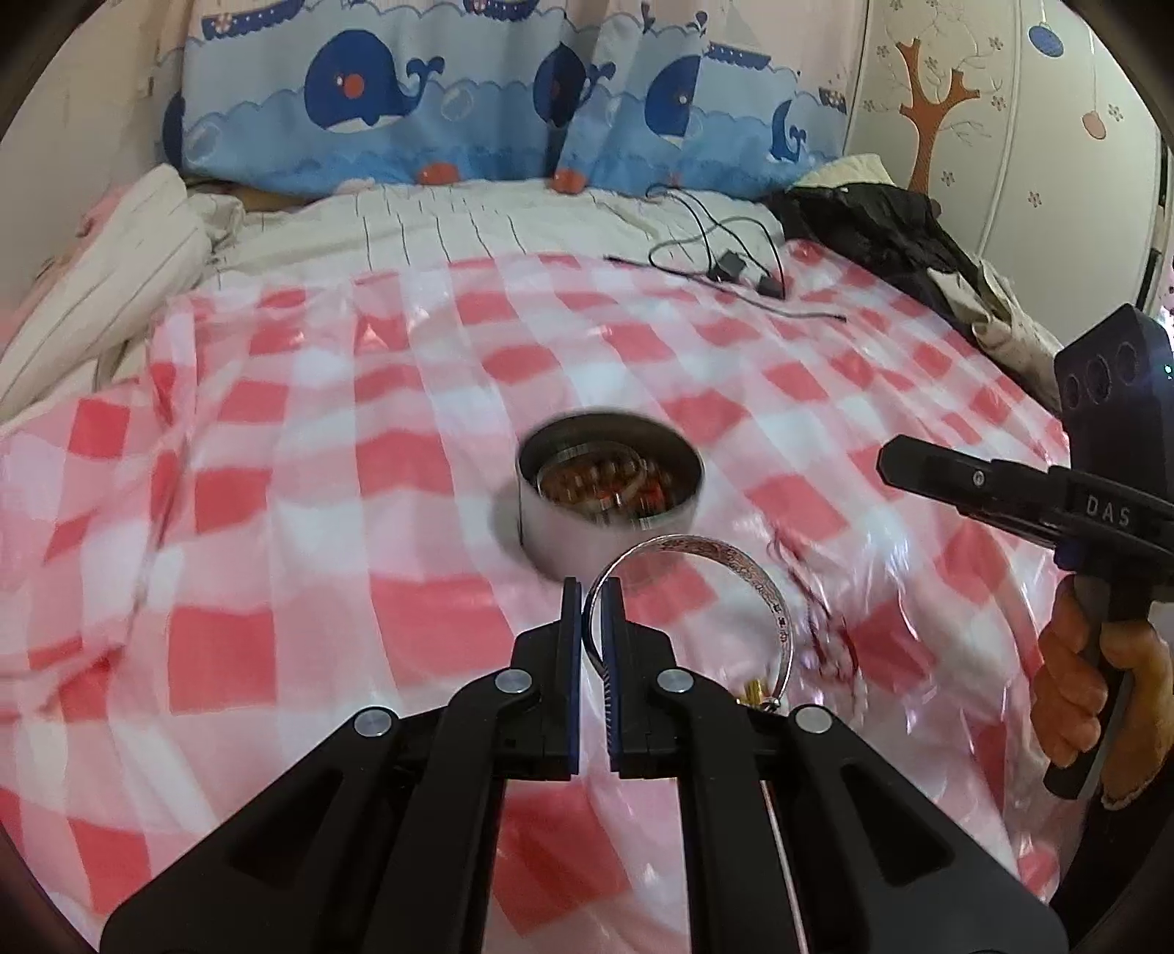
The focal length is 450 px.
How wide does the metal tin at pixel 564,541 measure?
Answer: 10.4 centimetres
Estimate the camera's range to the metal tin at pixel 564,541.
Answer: 20.9 centimetres
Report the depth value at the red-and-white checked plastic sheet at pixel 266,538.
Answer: 18.5 centimetres
